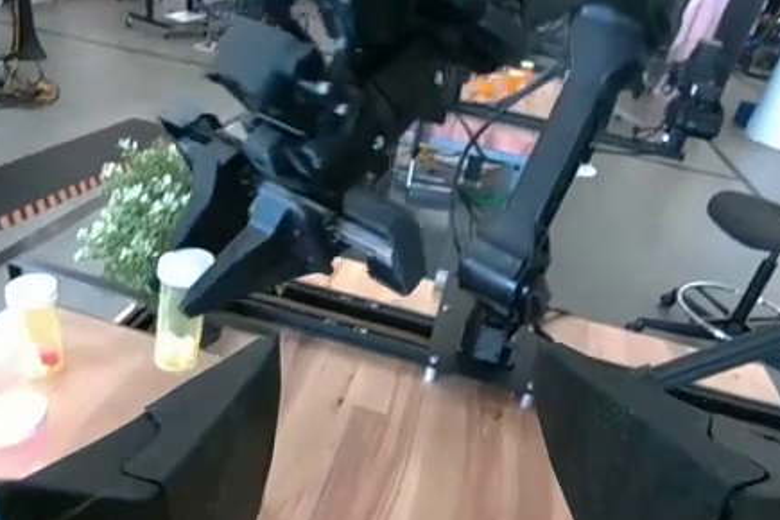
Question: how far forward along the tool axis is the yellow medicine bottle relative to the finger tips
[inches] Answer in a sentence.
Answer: The fingertips would draw even with the yellow medicine bottle after a forward move of 6.8 inches.

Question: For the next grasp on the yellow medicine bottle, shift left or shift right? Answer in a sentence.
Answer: From the hand's current position, the yellow medicine bottle is to the left.

